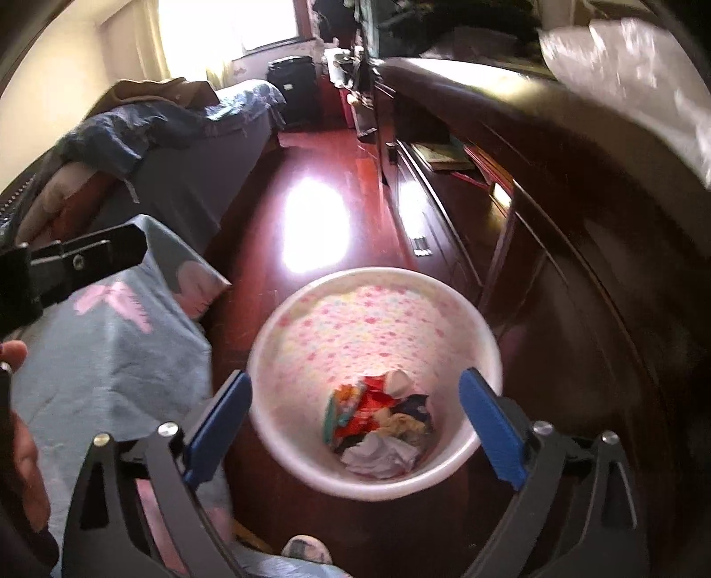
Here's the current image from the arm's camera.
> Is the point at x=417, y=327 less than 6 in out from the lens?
no
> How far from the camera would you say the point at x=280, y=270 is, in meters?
roughly 0.956 m
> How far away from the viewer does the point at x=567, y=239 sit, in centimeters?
roughly 15.2 cm
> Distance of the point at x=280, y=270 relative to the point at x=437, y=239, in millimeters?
roughly 616 mm
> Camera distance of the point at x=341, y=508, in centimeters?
roughly 44.9 cm
